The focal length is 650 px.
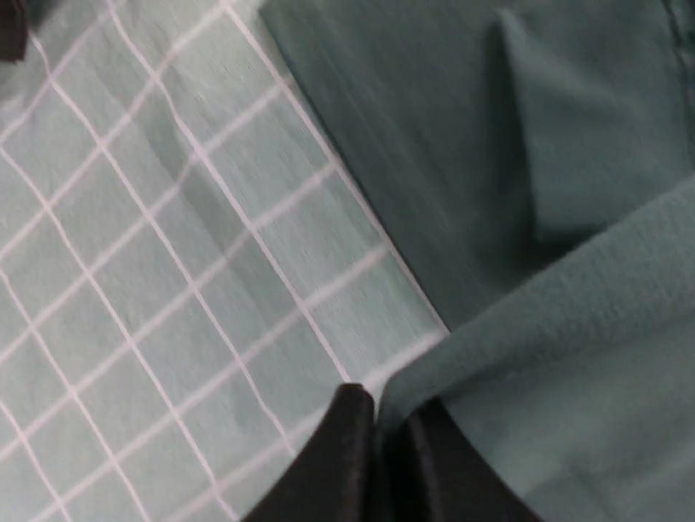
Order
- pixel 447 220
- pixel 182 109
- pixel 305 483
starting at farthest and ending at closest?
pixel 182 109 > pixel 447 220 > pixel 305 483

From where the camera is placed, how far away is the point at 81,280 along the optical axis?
0.32 m

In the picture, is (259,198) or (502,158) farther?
(259,198)

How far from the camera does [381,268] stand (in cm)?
26.5

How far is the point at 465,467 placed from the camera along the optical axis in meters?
0.09

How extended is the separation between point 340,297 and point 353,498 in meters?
0.19

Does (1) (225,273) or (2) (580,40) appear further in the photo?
(1) (225,273)

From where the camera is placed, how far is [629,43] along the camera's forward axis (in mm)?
223

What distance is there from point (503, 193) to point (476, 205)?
1.1 centimetres

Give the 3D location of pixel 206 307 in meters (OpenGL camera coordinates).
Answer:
(-0.063, -0.021, -0.297)

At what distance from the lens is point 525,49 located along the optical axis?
23.5 centimetres

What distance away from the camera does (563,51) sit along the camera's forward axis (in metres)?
0.23

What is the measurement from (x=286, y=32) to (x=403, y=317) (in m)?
0.13

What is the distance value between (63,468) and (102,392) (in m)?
0.05

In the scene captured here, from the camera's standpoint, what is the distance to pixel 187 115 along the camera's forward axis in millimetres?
290

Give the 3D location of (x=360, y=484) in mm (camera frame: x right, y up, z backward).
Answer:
(2, -29, -83)

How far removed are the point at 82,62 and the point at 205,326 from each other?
0.443ft

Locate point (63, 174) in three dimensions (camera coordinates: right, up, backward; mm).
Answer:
(-136, 41, -320)

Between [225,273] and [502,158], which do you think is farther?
[225,273]

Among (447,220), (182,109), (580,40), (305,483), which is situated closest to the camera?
(305,483)

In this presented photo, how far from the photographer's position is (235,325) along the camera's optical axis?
29.2cm

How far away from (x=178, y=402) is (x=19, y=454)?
106mm

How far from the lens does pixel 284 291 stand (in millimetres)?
280
